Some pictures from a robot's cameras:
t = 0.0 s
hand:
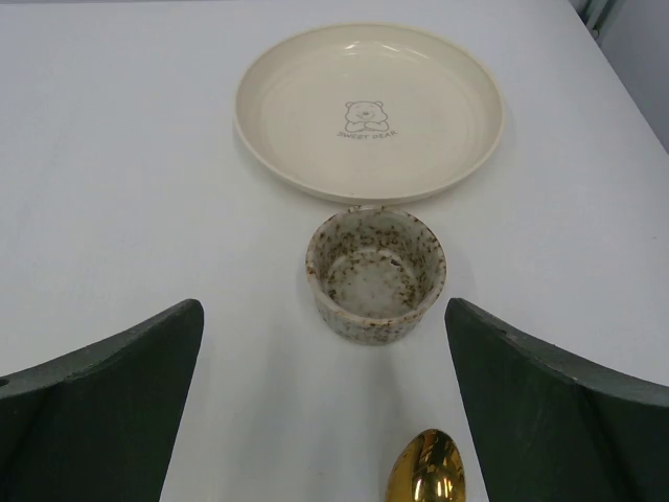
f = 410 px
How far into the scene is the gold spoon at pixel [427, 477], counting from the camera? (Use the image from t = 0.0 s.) ~17.0 cm
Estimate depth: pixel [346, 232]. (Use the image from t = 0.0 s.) ~23.6 cm
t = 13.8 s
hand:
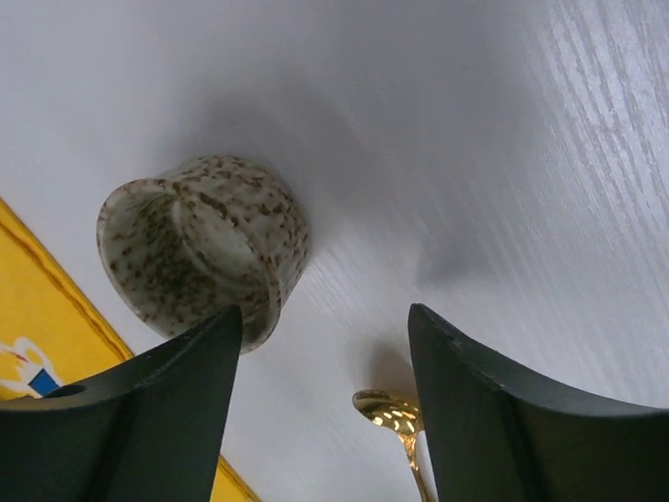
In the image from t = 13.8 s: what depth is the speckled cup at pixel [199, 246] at ~17.6 cm
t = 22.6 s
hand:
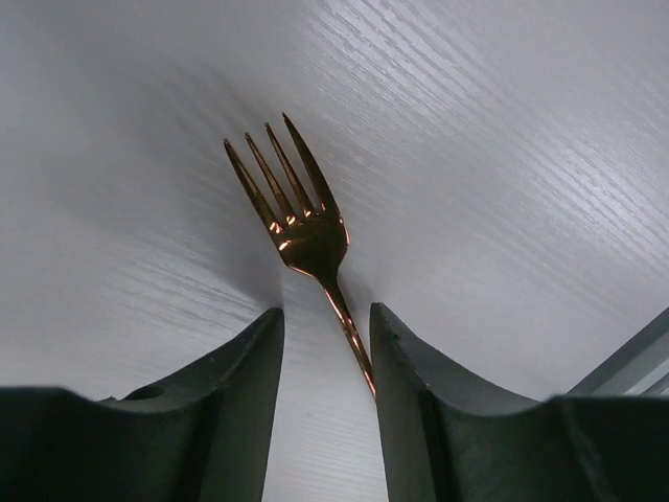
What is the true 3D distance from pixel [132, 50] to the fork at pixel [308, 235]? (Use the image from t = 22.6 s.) ~6.9 cm
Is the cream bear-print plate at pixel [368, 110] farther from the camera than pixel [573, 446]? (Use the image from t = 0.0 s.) yes
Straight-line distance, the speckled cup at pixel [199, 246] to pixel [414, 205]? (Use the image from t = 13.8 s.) ~9.3 cm
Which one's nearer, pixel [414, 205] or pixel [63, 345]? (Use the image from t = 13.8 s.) pixel [414, 205]
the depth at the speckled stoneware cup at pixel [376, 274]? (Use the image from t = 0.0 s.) ~24.3 cm
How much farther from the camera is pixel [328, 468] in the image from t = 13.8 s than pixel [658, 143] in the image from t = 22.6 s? 10.9 cm
